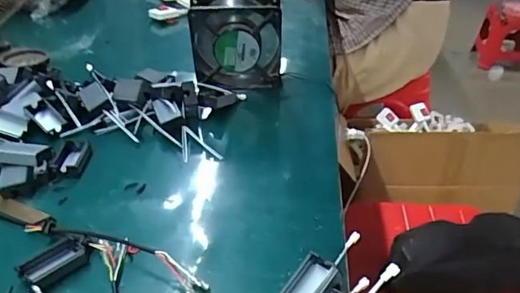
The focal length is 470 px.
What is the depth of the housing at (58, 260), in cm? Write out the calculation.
Opposite edges: (25, 282), (87, 244)
Physical size: about 6.4 cm
Apparent size = sqrt((87 - 25)^2 + (282 - 244)^2) = 73 px
Depth = focal length * physical size / apparent size = 470 * 6.4 / 73 = 41.2 cm
